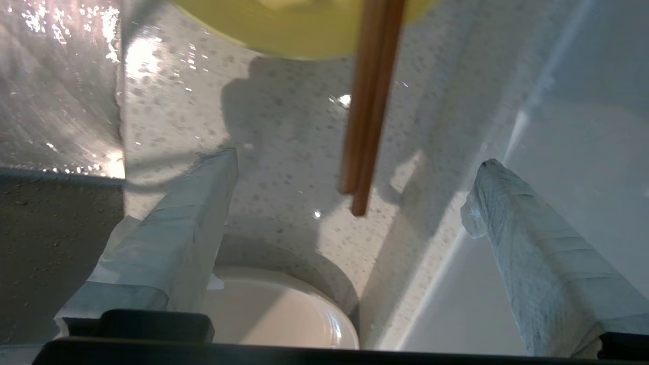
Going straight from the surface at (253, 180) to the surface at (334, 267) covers 8.2 cm.
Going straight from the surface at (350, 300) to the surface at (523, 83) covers 17.1 cm.
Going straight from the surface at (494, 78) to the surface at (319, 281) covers 15.9 cm.
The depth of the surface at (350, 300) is 23.2 cm.
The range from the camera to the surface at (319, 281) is 22.3 cm.
